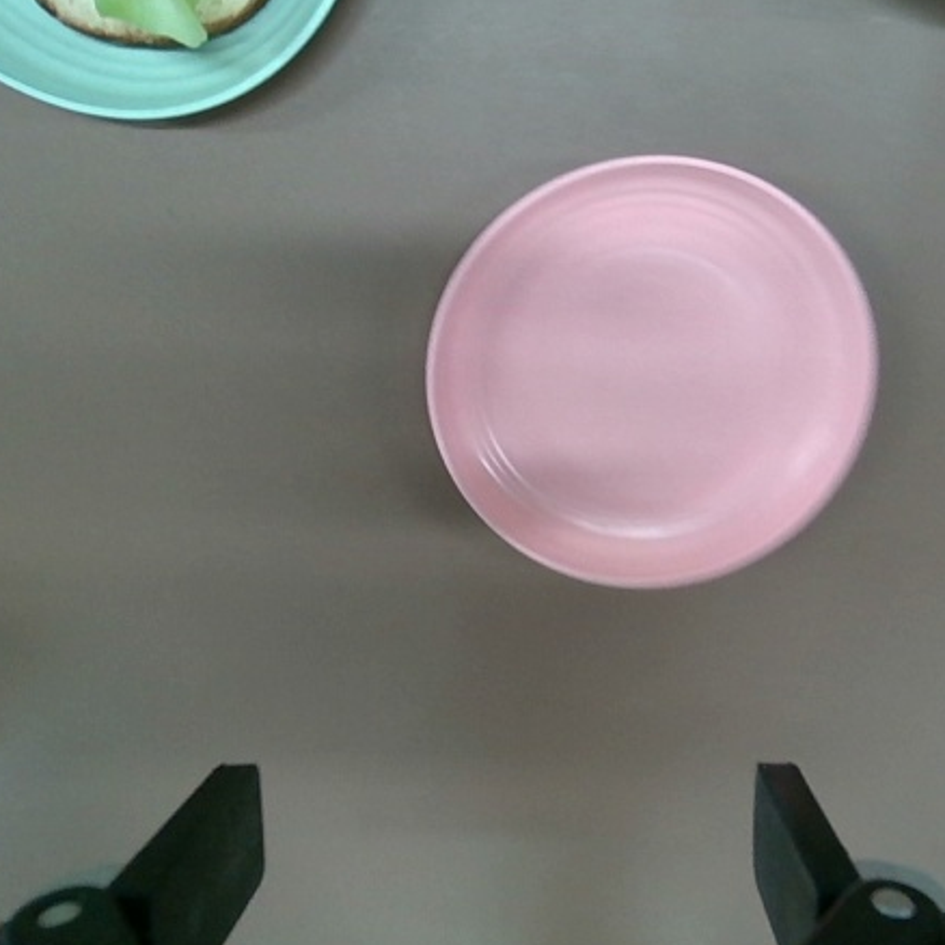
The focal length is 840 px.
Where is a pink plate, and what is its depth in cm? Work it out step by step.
Pixel: (654, 367)
Edge pixels: (426, 372), (877, 372)
Span in the image = 877 − 426 = 451 px
Real span ≈ 19.9 cm
Distance = focal length × real span / span in the image = 840 × 19.9 / 451 = 37.1 cm
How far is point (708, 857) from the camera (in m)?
0.507
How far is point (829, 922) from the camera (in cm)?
10.2
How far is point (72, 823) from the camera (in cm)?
48.6
